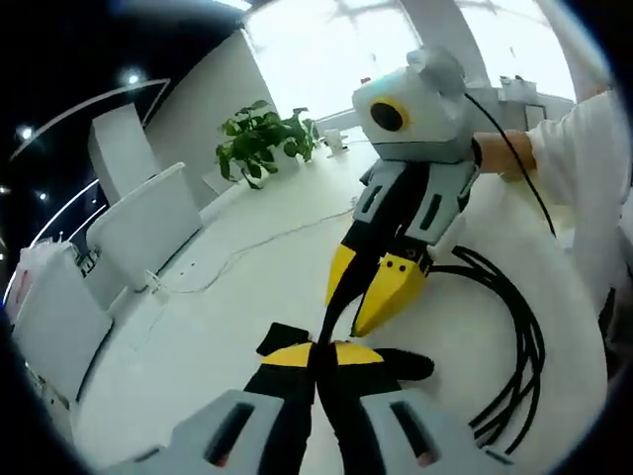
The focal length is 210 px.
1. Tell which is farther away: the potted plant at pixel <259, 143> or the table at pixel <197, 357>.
The potted plant
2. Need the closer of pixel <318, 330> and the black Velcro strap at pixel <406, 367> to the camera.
The black Velcro strap at pixel <406, 367>
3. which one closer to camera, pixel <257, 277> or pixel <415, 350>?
Pixel <415, 350>
